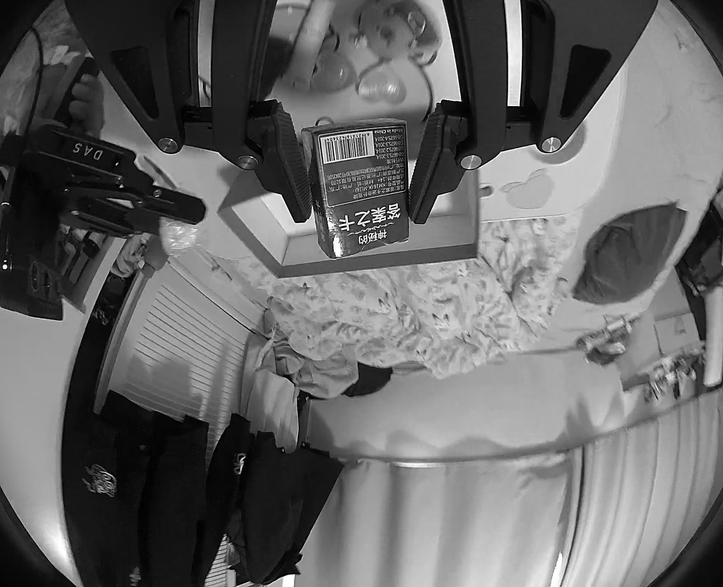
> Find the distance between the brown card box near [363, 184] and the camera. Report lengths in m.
0.105
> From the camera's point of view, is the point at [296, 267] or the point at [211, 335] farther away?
point at [211, 335]
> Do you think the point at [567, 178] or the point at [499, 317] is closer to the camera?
point at [567, 178]
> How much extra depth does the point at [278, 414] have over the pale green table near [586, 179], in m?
0.822
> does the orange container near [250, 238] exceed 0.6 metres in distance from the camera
no
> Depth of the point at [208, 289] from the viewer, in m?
0.923
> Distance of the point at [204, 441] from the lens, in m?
0.641
